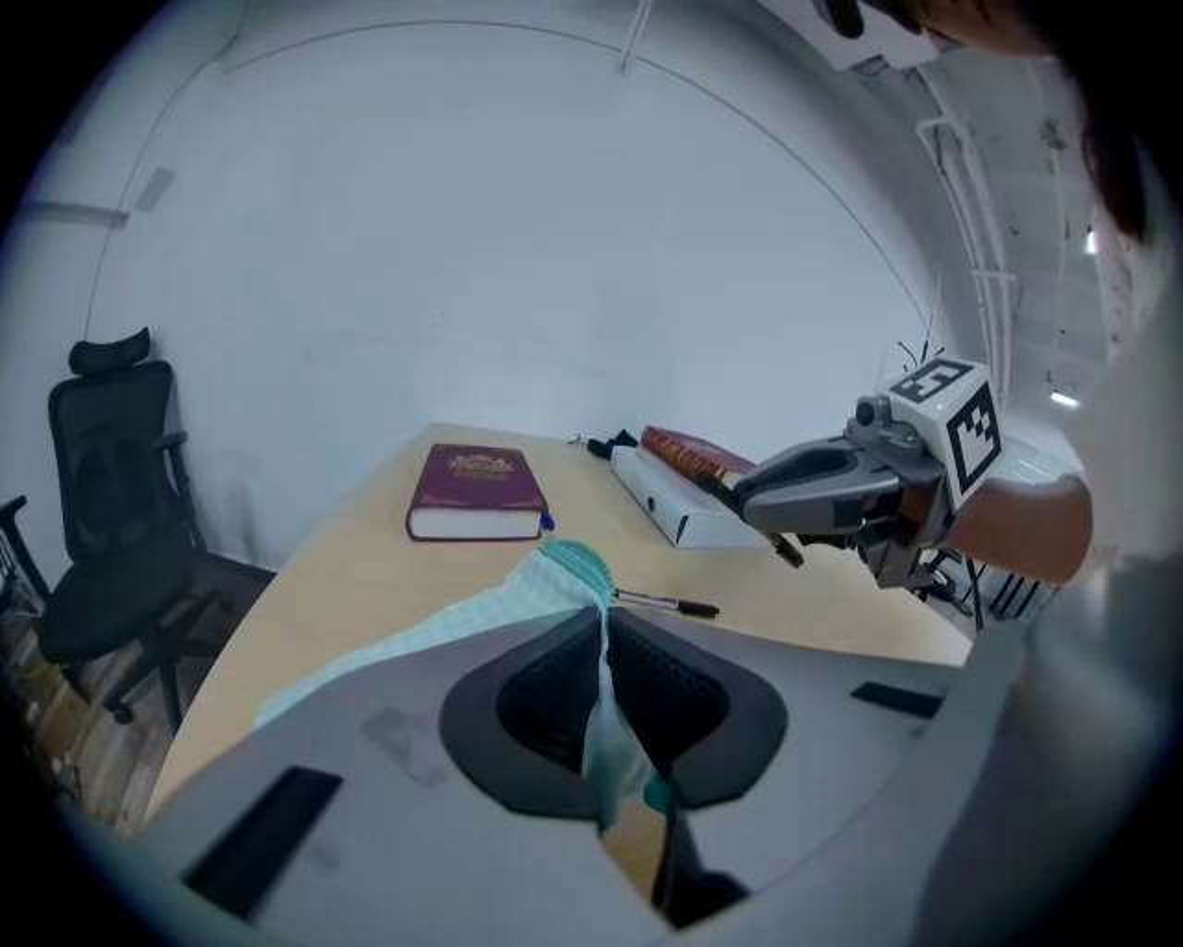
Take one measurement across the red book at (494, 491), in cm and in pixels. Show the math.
True size ≈ 15.3 cm
Opposite edges: (414, 491), (540, 491)
Size in pixels = 540 - 414 = 126 px
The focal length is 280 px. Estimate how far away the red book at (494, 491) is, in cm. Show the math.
Distance = focal length * true size / size in pixels = 280 * 15.3 / 126 = 34.0 cm
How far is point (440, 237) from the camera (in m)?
0.528
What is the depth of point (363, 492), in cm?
32.1
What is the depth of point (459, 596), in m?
0.228
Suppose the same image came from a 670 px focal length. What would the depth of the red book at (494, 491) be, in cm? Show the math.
Distance = focal length * true size / size in pixels = 670 * 15.3 / 126 = 81.4 cm
